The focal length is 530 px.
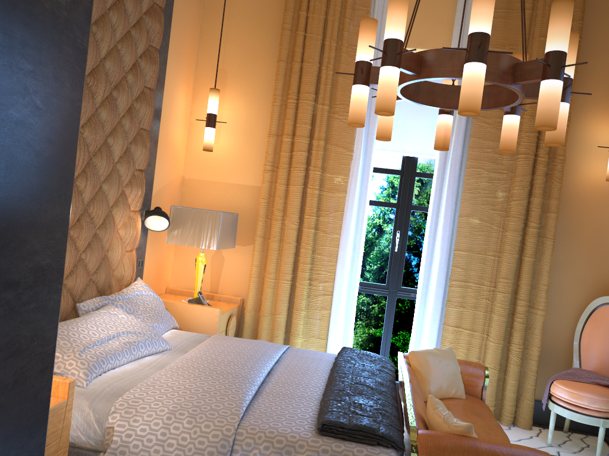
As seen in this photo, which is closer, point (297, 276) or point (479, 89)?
point (479, 89)

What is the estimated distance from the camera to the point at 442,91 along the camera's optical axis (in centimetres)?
288

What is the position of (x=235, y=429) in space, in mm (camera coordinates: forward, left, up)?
(2243, 295, -812)

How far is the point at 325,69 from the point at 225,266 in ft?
6.28

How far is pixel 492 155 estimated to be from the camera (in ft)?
13.9

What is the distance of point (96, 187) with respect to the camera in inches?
126

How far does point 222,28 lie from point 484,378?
11.8ft

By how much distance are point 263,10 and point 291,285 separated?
2.44m

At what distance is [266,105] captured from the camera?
15.3 feet

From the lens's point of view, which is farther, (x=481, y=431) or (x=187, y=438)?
(x=481, y=431)

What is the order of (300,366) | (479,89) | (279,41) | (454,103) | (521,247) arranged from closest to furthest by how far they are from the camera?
(479,89)
(454,103)
(300,366)
(521,247)
(279,41)

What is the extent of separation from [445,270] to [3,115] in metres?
3.90

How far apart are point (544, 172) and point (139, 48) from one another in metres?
3.14

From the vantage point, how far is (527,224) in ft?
13.8

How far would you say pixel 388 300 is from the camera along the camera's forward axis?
4795 millimetres

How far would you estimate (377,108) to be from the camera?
2.29 metres

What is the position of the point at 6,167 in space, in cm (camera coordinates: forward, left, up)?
(80, 45, 11)

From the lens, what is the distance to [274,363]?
3187mm

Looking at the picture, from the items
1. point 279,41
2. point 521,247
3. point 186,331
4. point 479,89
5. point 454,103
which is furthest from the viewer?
point 279,41

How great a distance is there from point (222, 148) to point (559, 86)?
312 centimetres

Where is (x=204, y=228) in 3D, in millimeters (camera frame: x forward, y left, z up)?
(4036, 767, 78)

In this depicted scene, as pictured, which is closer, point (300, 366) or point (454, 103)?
point (454, 103)

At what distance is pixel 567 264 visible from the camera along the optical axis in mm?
4329
